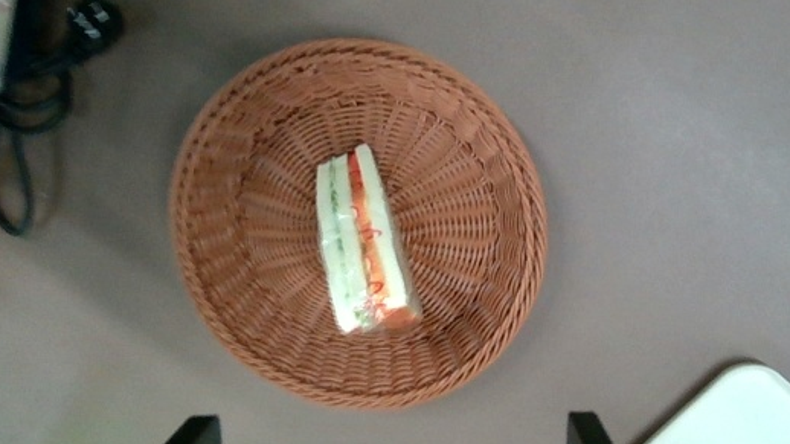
Is the basket seen at x=478, y=125's width under 200 mm? Write 1 for yes and 0 for no.
Answer:
0
what's the real distance the basket seen at x=478, y=125 to the sandwich seen at x=365, y=240
Answer:
Looks like 120 mm.
